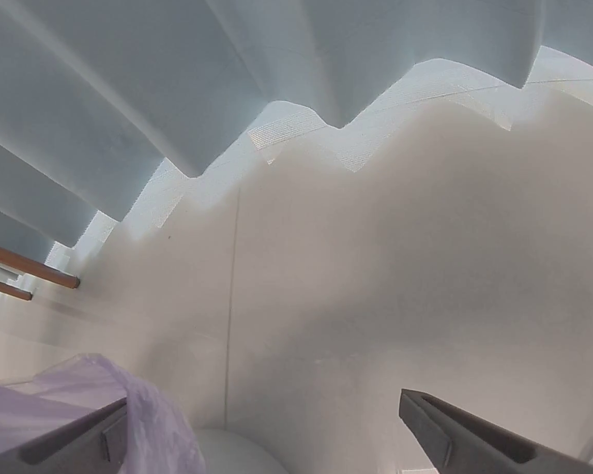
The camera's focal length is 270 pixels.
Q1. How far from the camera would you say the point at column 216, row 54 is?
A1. The camera is 11.0 in from the point at column 216, row 54.

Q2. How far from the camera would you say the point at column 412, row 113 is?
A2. The camera is 12.1 in from the point at column 412, row 113.

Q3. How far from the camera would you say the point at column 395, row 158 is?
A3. The camera is 11.2 in from the point at column 395, row 158.

